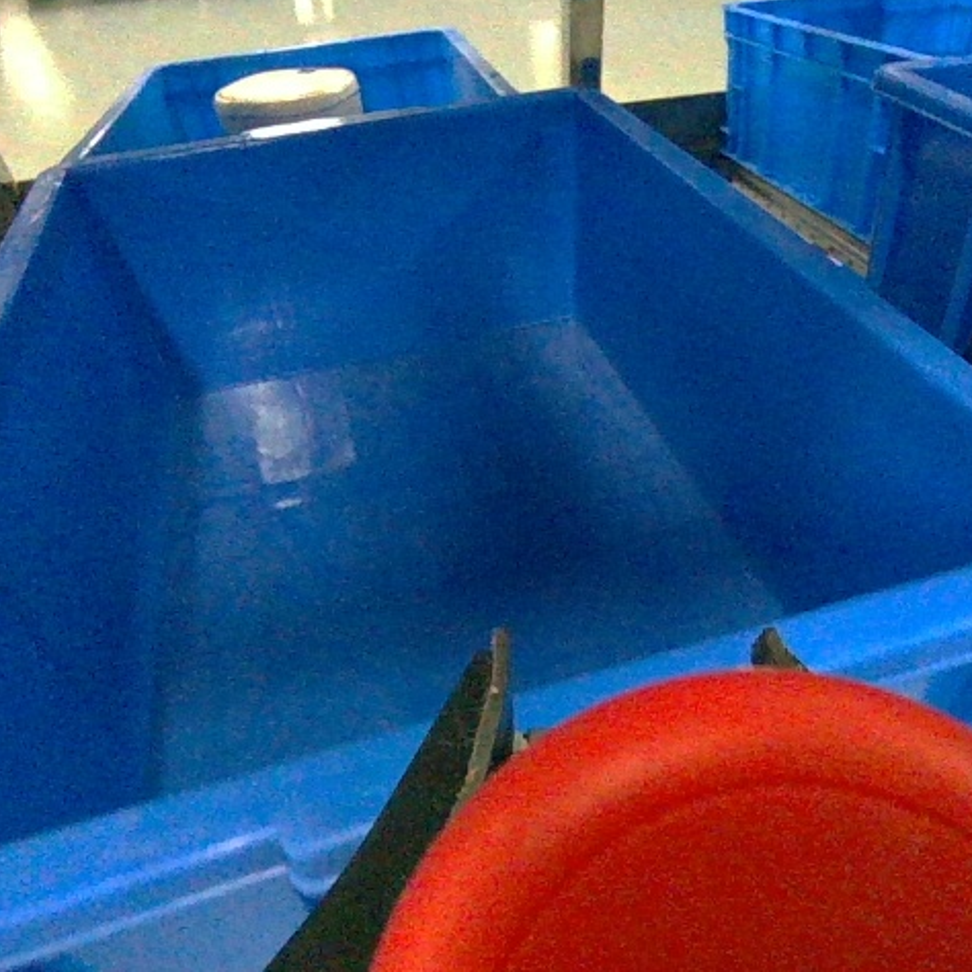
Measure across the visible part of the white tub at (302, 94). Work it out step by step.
True span ~ 14.1 cm
Edges: (216, 107), (360, 86)
Span in pixels = sqrt((360 - 216)**2 + (107 - 86)**2) = 146 px
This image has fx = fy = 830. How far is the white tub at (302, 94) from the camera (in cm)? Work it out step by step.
Distance from the camera = focal length * true span / span in pixels = 830 * 14.1 / 146 = 80.2 cm
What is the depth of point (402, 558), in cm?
46.3
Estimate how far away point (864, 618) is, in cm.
19.1
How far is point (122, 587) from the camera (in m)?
0.398
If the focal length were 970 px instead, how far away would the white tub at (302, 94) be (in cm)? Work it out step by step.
Distance from the camera = focal length * true span / span in pixels = 970 * 14.1 / 146 = 93.7 cm
